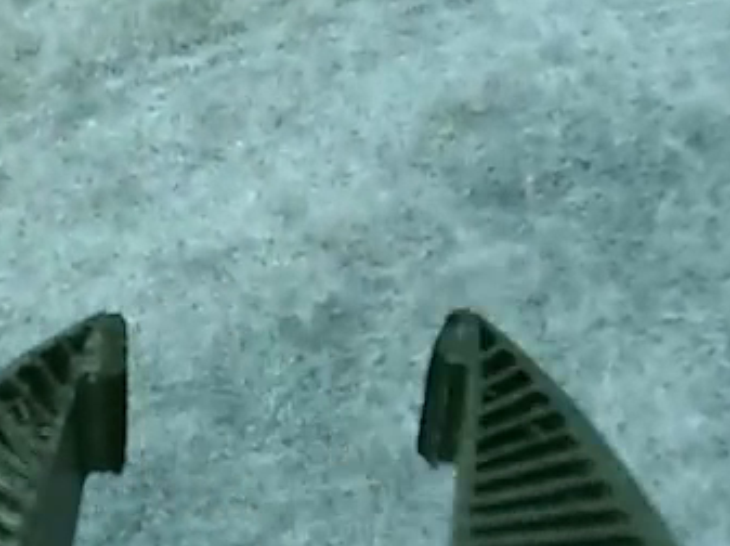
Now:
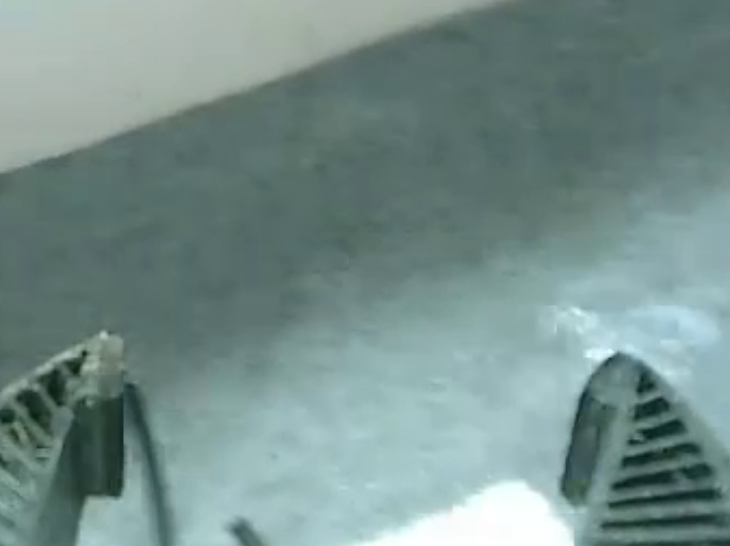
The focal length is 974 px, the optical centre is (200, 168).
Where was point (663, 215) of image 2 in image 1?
out of view
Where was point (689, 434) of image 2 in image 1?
on the gripper
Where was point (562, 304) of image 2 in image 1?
out of view
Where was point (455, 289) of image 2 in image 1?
out of view
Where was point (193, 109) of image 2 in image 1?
out of view
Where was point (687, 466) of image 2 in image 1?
on the gripper
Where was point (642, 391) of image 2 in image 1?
on the gripper
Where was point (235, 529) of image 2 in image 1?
out of view
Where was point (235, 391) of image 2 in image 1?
out of view
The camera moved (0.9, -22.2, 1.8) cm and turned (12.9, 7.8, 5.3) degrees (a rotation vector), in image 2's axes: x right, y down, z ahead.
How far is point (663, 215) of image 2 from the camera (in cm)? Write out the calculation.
Match in image 1: out of view, so can't triangulate
Depth by eye ≈ 31.1 cm
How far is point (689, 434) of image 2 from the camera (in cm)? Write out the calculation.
Match in image 1: it moves with the camera, so can't triangulate
Depth by eye ≈ 9.7 cm
